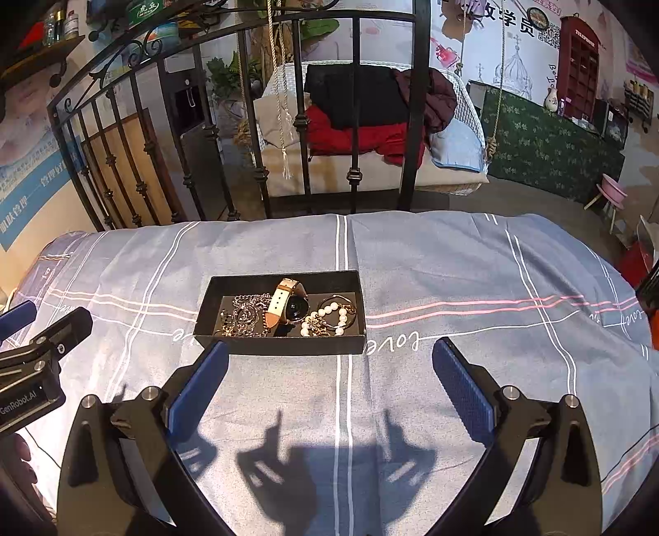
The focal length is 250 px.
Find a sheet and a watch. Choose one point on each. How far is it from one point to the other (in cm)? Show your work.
Sheet: at (362, 443), depth ≈ 20.4 cm
Watch: at (289, 287), depth ≈ 28.1 cm
Offset across the image ≈ 16.9 cm
Depth offset = 28.1 - 20.4 = 7.7 cm
Distance = sqrt(offset across the image^2 + depth offset^2) = sqrt(16.9^2 + 7.7^2) = 18.6 cm
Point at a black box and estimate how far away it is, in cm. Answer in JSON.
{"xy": [321, 285], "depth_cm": 33.2}
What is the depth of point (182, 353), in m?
0.275
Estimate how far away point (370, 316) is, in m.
0.309
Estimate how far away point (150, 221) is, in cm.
74.0
